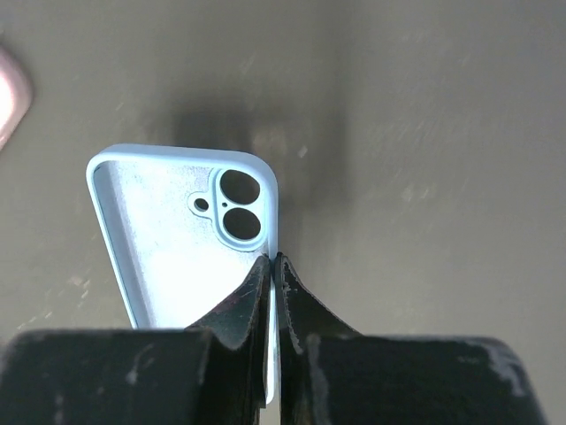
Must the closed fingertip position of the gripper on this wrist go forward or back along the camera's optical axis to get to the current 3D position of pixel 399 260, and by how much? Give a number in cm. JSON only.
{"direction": "forward", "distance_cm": 2.8}

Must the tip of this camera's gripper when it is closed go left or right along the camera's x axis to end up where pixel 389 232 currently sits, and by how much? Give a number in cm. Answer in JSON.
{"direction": "right", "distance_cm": 5.6}

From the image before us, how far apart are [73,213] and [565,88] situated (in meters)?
0.242

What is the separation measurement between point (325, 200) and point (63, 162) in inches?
5.51

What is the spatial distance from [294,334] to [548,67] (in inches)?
5.38

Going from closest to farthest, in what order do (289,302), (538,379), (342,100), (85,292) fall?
(289,302)
(342,100)
(538,379)
(85,292)

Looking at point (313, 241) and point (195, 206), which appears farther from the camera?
point (313, 241)

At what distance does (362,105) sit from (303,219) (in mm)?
61

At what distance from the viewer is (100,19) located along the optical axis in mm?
145

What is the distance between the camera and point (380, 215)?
0.547 ft

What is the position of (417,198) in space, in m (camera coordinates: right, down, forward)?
(0.062, -0.008, 0.159)

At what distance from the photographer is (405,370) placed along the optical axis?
0.033 meters

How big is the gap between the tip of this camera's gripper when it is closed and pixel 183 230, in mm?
43

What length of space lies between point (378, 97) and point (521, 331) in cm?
14.8

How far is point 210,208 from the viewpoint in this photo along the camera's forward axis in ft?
0.471

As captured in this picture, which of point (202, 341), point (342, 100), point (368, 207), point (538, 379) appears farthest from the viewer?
point (538, 379)

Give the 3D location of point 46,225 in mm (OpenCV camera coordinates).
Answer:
(-142, 6, 206)

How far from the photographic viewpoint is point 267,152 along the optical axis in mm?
161

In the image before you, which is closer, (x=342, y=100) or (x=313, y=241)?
(x=342, y=100)

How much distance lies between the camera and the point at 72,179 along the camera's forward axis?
18.7cm

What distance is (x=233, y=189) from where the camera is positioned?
142 millimetres

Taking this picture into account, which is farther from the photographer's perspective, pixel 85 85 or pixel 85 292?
pixel 85 292

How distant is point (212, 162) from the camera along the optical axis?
4.89 inches

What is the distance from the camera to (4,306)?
0.825 ft

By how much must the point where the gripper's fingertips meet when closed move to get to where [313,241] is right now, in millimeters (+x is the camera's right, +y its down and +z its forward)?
(20, -7, 31)

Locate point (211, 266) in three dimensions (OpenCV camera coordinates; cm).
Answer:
(-3.3, 2.4, 16.2)

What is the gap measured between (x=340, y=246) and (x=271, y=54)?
0.316 feet
